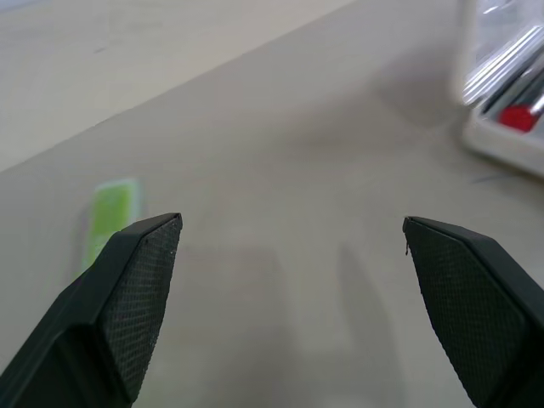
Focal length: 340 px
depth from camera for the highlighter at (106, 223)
around 0.15 m
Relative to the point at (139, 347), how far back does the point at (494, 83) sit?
around 0.12 m
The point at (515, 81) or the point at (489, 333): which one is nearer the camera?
the point at (489, 333)
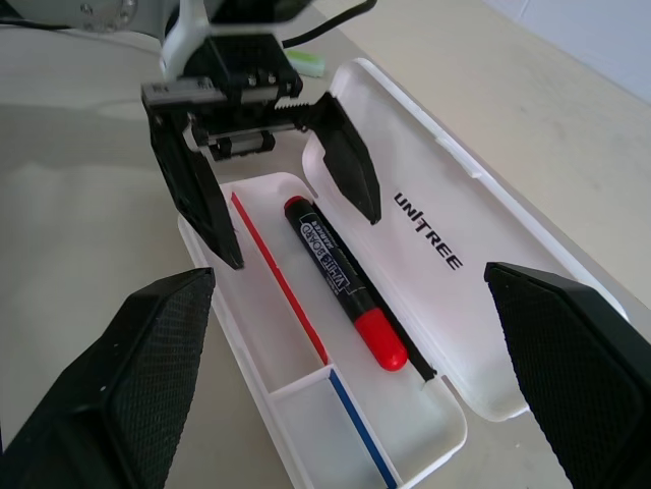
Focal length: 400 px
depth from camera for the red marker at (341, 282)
around 0.24 m
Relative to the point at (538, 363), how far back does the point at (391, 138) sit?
around 0.15 m
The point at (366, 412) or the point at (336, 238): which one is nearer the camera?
the point at (366, 412)
